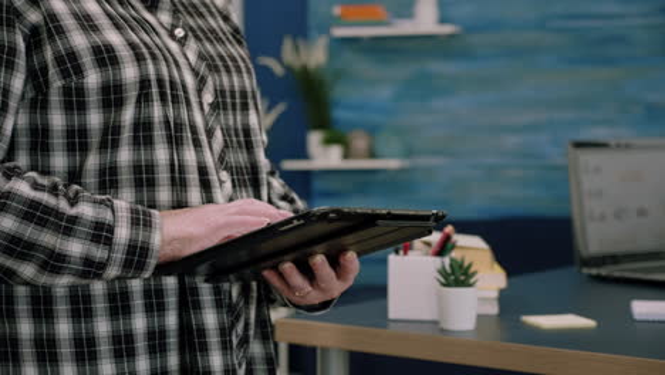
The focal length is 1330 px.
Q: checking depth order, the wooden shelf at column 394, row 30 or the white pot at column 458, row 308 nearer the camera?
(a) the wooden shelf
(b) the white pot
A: b
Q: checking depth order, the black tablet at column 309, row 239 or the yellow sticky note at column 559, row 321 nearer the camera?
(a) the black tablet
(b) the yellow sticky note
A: a
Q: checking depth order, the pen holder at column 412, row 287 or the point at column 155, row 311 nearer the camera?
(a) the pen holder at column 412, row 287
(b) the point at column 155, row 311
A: b
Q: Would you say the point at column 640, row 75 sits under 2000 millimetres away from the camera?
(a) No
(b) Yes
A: a
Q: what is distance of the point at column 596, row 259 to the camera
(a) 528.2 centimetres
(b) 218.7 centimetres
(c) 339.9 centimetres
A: b
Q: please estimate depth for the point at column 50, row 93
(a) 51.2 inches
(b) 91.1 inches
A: a
